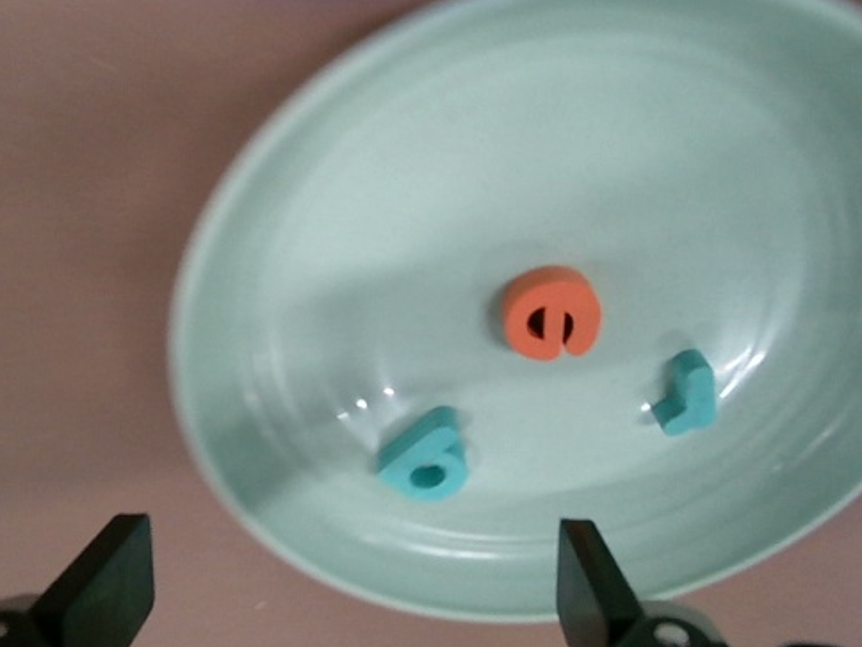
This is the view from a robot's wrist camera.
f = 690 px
Query: For this image, determine the depth of the green plate at 367,211.
Result: 169 millimetres
Query: alignment move for the green plate at 367,211?
Result: 1 millimetre right; 76 millimetres up
